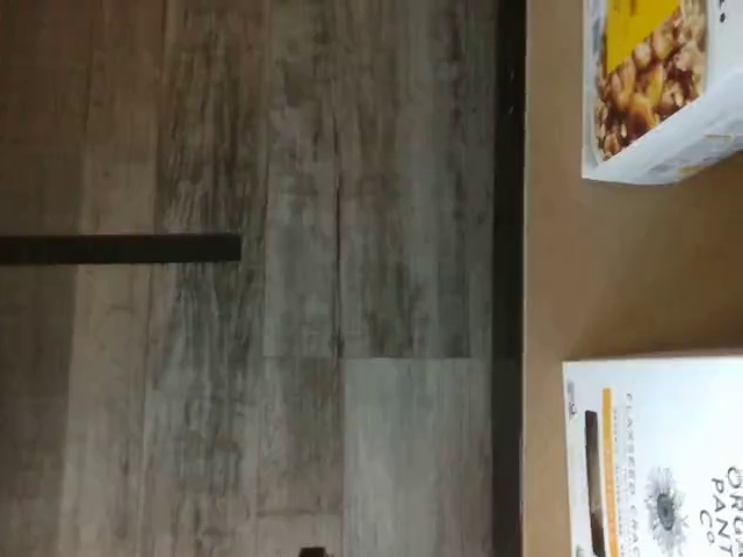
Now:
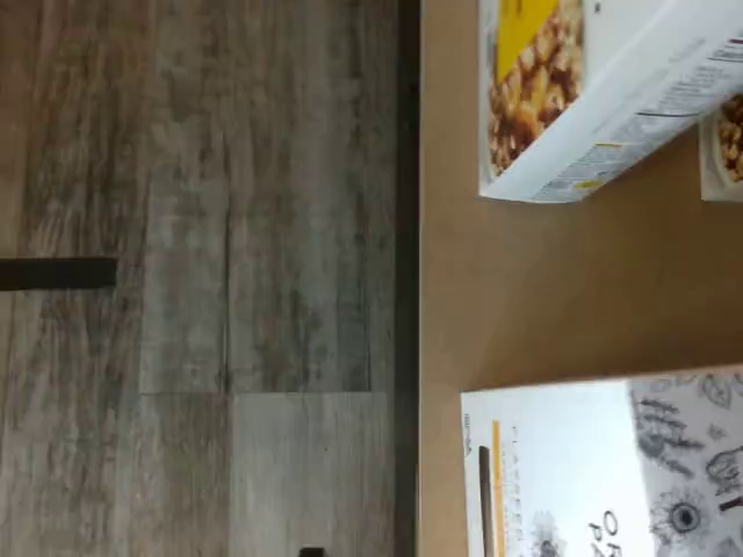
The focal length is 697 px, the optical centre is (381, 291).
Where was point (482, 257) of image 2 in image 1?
[584, 235]
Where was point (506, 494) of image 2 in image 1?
[618, 453]
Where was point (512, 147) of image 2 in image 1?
[623, 135]
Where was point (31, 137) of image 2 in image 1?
[162, 122]
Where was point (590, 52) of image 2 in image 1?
[713, 57]
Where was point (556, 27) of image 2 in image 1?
[676, 29]
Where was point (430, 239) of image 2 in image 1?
[534, 219]
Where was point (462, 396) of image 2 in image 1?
[565, 364]
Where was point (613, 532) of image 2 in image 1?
[737, 485]
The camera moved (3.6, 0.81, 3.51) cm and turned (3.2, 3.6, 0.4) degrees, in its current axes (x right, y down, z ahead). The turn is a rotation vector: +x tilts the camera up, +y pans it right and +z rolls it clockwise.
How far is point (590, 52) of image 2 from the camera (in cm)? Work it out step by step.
Match in image 1: (713, 57)
Lens distortion: small
With the camera's turn undone = (713, 57) rotated by (-3.2, -3.6, -0.4) degrees = (654, 103)
Parallax in x = 654 - 590 = 64 px
Pixels from centre = 654 - 381 = 273 px
Depth = (focal length * move right - pixels from centre * move ahead) / parallax = (697 * 3.6 - 273 * 3.51) / 64 = (2509.2 - 958.23) / 64 = 1550.97 / 64 = 24.2 cm
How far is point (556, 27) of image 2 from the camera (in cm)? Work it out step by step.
Match in image 1: (676, 29)
Lens distortion: small
With the camera's turn undone = (676, 29) rotated by (-3.2, -3.6, -0.4) degrees = (619, 76)
Parallax in x = 619 - 556 = 63 px
Pixels from centre = 619 - 381 = 238 px
Depth = (focal length * move right - pixels from centre * move ahead) / parallax = (697 * 3.6 - 238 * 3.51) / 63 = (2509.2 - 835.38) / 63 = 1673.82 / 63 = 26.6 cm
